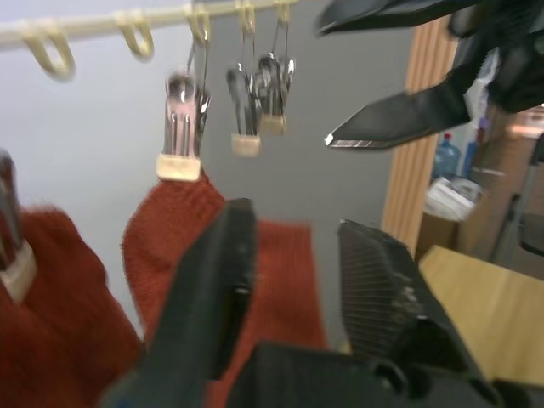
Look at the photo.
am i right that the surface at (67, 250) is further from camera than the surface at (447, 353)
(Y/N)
Y
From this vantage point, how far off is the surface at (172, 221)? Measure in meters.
around 0.130 m
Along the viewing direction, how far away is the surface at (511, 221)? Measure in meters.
around 1.032 m
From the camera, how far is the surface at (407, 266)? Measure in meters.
around 0.081 m
